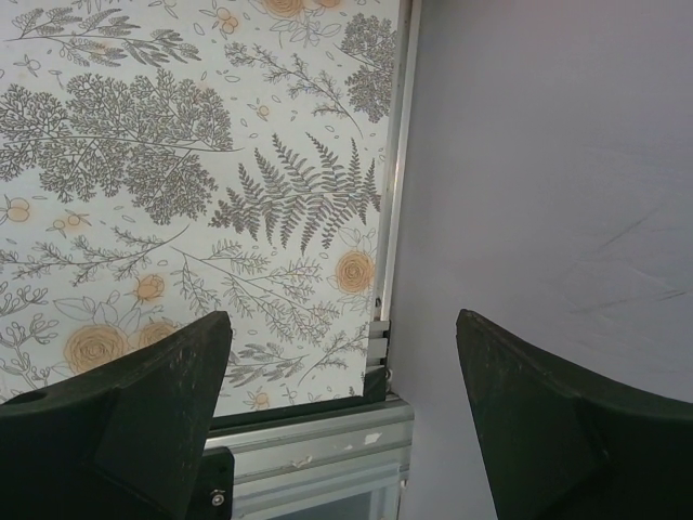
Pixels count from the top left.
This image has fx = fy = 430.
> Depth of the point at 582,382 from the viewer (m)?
0.082 metres from the camera.
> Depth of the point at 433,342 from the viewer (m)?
0.413 metres from the camera.
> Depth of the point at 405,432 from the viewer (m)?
0.455 metres from the camera.
